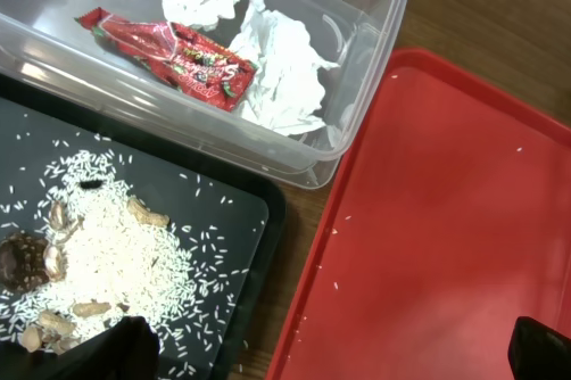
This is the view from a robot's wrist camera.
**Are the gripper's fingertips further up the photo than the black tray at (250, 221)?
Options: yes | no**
no

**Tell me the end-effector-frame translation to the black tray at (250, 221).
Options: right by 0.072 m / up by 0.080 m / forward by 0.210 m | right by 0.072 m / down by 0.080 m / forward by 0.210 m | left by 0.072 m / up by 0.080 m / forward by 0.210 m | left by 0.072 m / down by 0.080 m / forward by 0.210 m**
left by 0.072 m / down by 0.080 m / forward by 0.210 m

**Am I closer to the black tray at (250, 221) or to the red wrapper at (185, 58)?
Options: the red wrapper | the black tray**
the black tray

